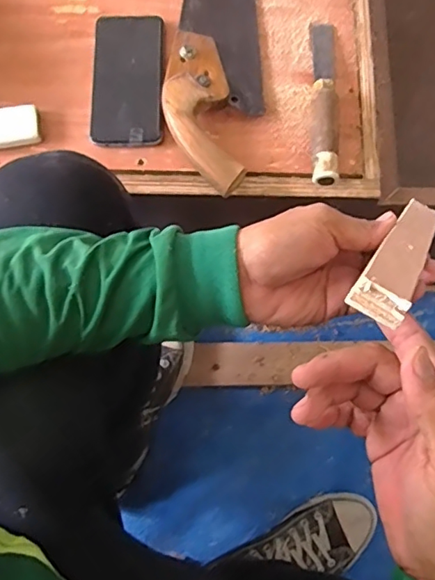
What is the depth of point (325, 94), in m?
0.548
